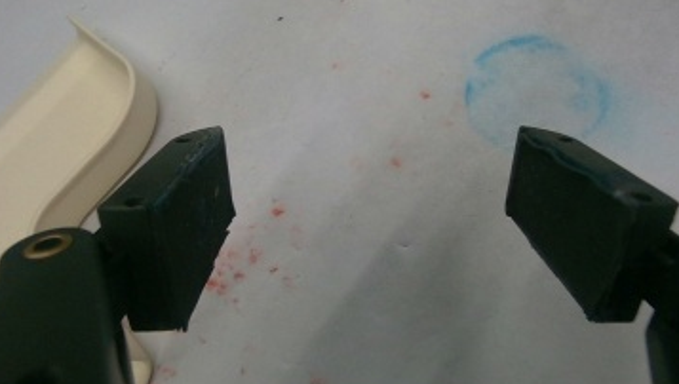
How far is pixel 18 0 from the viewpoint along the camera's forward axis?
27.2 centimetres

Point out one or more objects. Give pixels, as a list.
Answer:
- faint blue ring (537,92)

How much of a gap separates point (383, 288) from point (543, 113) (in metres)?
0.079

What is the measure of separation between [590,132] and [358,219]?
0.080m

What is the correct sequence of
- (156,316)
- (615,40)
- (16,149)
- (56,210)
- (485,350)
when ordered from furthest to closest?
(16,149) > (56,210) > (615,40) > (485,350) > (156,316)

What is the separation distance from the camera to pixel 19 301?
6.0 cm

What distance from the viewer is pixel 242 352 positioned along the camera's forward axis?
0.440 feet

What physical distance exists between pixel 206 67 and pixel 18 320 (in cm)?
15.7

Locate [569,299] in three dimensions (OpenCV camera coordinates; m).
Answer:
(0.063, 0.030, 0.113)

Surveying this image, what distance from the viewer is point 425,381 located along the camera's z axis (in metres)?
0.115

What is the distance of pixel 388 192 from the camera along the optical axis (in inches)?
5.54

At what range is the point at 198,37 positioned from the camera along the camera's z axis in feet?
0.667

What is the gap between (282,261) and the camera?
14.2 cm

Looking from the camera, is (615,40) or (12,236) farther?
(12,236)

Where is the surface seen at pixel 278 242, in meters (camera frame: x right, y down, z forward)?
(-0.021, 0.018, 0.146)

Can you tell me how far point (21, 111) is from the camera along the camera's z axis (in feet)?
0.705

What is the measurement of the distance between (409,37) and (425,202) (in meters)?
0.072

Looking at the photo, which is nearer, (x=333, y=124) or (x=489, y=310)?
(x=489, y=310)
